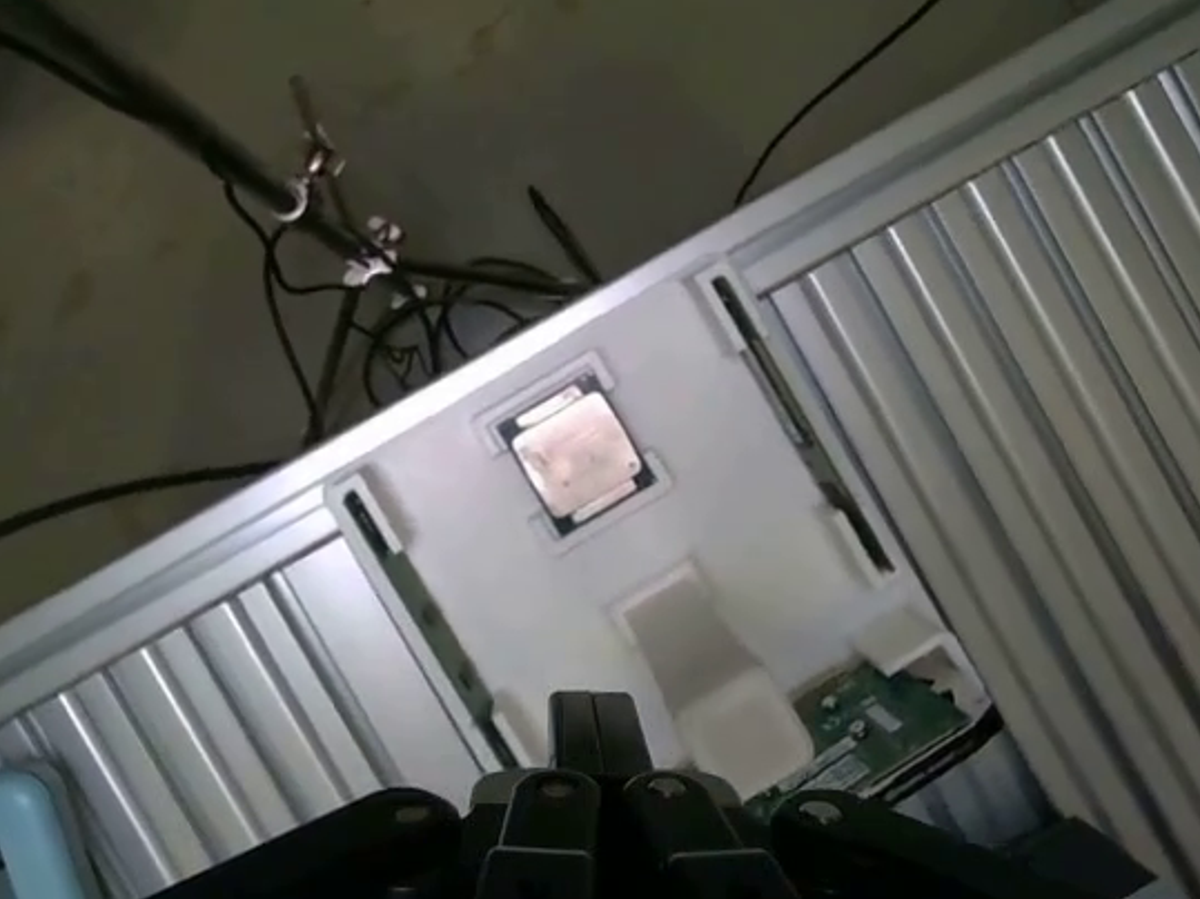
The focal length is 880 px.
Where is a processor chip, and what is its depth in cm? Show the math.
Location: (571, 446)
Endpoints: (545, 400), (609, 508)
Apparent size = √((609 − 545)² + (508 − 400)²) = 126 px
Actual size ≈ 5.0 cm
Distance from the camera = focal length × actual size / apparent size = 880 × 5.0 / 126 = 34.9 cm
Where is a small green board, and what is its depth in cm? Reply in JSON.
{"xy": [869, 719], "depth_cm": 32.0}
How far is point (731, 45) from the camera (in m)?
1.228
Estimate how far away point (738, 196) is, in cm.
121.6
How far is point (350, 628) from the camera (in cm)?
37.2
